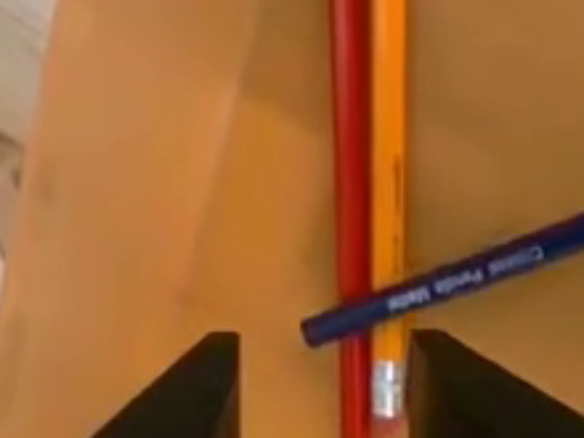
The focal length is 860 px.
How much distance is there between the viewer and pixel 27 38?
23.1 cm

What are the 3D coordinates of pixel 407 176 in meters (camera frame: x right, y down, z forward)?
(0.026, -0.010, 0.196)

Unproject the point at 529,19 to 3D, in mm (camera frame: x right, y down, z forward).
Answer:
(49, -41, 180)

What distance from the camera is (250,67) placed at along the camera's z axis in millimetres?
207

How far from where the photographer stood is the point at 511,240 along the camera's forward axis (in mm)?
188

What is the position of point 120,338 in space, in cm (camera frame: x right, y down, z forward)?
(-4.4, 3.1, 22.1)

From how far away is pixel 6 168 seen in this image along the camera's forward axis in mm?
243

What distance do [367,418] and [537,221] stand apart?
0.063 m

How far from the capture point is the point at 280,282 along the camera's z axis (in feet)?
0.702

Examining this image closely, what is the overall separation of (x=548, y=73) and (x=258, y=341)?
0.095 meters

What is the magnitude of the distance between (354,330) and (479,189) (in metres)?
0.043

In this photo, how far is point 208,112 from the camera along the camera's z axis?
0.209m

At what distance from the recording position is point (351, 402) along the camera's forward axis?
8.21 inches

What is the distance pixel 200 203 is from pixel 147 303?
1.22 inches

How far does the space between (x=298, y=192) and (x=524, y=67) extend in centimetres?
5.9

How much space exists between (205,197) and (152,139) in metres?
0.028

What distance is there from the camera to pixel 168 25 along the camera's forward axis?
0.180 m

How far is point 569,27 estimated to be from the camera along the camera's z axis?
0.178 meters
